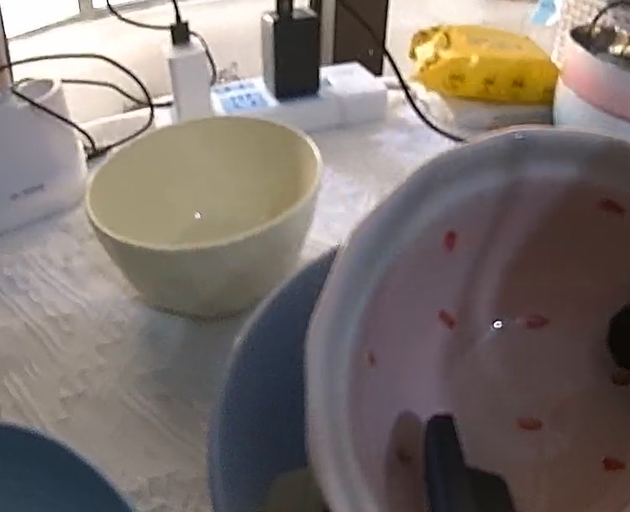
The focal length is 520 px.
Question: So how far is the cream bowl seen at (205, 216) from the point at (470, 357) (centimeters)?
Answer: 20.7

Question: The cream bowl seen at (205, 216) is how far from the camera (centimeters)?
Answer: 30.2

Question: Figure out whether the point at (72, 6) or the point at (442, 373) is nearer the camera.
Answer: point at (442, 373)

